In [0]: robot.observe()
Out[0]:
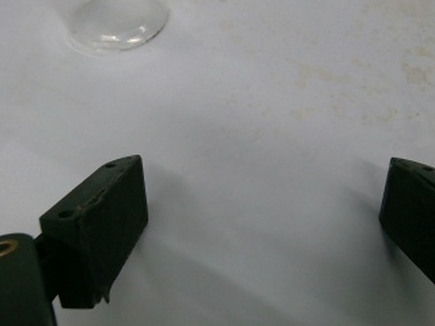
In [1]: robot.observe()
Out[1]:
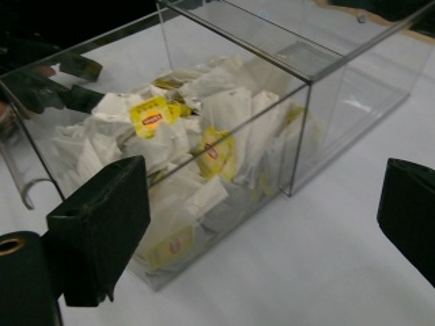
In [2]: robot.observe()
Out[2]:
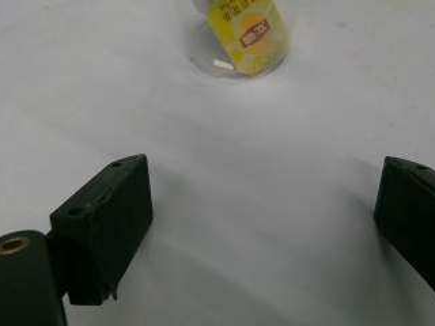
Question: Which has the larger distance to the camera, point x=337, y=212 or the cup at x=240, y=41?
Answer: cup at x=240, y=41

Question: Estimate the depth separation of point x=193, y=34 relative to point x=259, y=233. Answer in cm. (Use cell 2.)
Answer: 4.6

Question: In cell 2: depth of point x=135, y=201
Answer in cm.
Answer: 8.0

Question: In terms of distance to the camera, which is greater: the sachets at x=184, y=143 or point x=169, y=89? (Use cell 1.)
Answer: point x=169, y=89

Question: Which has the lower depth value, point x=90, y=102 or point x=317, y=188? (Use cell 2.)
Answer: point x=317, y=188

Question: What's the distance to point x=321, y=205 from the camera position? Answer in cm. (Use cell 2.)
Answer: 10.1

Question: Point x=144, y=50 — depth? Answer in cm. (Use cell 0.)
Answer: 13.9

